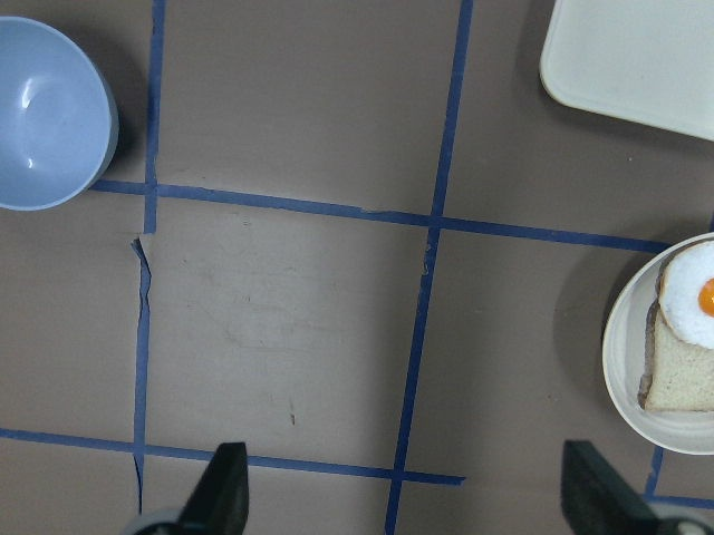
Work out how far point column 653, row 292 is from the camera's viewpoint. 44.0 centimeters
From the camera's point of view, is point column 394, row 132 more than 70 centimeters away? No
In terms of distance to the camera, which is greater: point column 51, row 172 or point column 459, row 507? Point column 459, row 507
